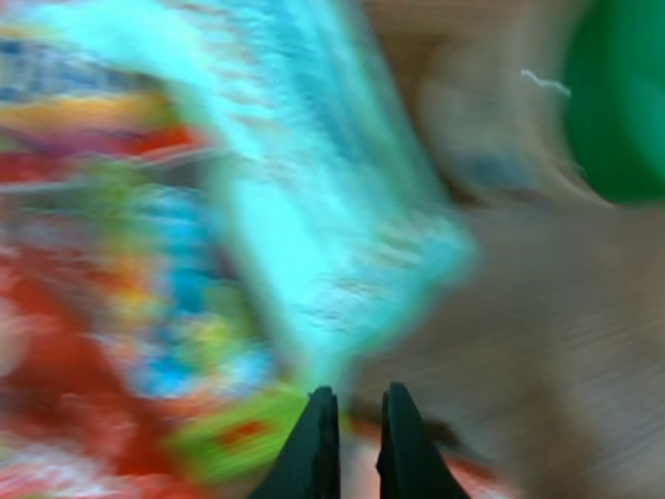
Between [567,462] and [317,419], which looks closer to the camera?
[317,419]

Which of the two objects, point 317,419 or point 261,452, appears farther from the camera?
point 261,452

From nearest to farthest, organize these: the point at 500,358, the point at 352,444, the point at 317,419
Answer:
the point at 317,419, the point at 352,444, the point at 500,358

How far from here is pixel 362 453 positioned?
0.171m

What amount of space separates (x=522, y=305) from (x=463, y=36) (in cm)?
11.3

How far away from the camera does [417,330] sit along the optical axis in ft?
0.575

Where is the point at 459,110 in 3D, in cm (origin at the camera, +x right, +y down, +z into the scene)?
(4.8, -5.2, 16.6)

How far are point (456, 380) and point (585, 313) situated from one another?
74mm

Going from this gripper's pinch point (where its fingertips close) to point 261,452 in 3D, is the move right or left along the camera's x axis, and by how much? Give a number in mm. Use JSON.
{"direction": "left", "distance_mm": 28}

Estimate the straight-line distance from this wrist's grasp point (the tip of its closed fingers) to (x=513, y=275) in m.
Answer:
0.119

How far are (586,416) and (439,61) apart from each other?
179mm

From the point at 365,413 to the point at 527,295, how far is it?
0.087m

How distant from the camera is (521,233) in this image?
18.7cm

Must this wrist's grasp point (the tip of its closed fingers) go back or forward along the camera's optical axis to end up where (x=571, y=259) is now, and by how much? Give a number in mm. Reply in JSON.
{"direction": "forward", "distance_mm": 102}

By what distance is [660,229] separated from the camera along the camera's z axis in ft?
0.700

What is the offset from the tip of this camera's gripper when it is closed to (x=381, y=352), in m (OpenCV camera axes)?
(0.013, 0.006, 0.076)

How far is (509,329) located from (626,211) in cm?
8.5

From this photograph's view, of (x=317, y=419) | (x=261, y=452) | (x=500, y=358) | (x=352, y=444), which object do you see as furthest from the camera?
(x=500, y=358)

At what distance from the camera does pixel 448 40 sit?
16.7 cm

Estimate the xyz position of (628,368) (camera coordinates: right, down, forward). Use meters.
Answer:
(0.150, 0.060, 0.216)

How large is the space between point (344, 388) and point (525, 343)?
86mm

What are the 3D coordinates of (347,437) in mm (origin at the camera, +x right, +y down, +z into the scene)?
(6, 71, 168)

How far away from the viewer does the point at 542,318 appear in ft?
0.640

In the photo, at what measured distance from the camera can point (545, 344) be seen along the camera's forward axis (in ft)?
0.647

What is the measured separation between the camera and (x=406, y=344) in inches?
6.87

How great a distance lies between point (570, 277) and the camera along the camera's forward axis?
19.8 centimetres

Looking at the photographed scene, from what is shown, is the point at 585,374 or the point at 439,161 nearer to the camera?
the point at 439,161
